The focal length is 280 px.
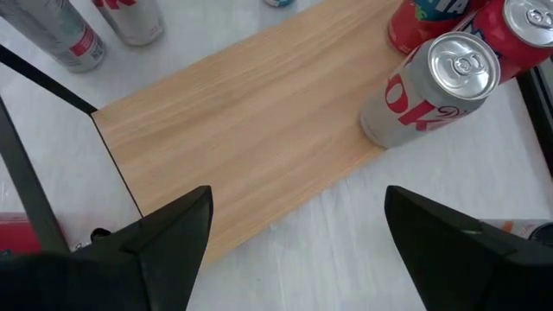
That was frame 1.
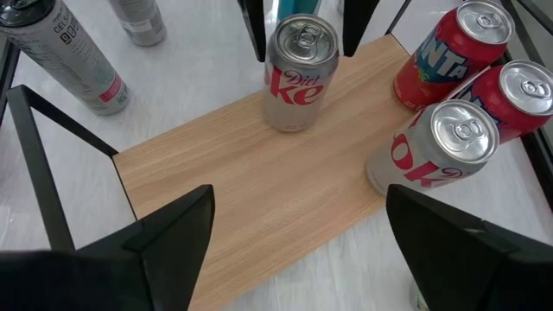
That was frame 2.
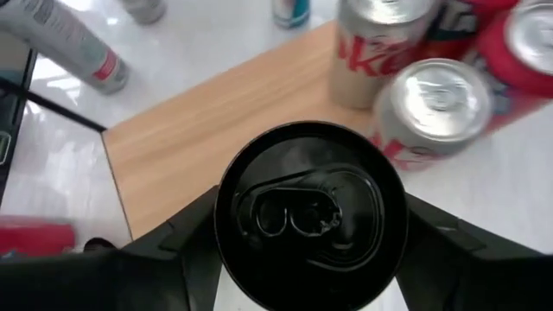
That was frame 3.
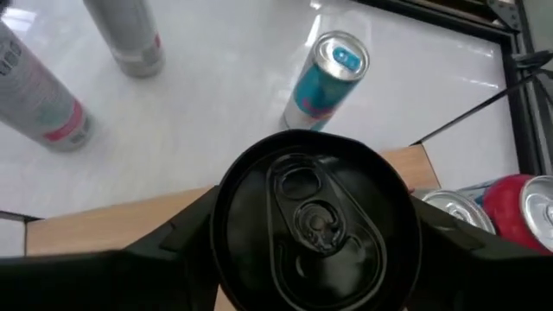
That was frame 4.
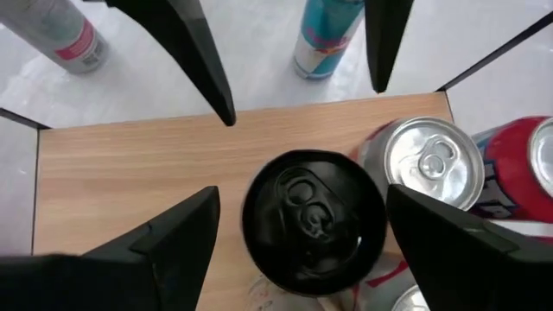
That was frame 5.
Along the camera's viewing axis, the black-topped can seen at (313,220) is 10.4 cm out.
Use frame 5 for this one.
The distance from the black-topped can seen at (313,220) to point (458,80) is 25.2 cm.
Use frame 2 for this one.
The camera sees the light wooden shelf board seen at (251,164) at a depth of 31.5 cm.
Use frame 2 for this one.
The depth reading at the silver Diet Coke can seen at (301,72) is 23.5 cm.
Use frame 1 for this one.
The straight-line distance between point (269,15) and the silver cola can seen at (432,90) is 26.6 cm.
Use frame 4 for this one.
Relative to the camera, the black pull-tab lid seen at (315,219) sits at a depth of 7.8 cm.
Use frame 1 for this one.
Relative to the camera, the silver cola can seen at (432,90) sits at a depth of 20.1 cm.
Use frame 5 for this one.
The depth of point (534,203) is 15.4 cm.
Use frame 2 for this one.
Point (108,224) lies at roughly 32.6 cm from the camera.
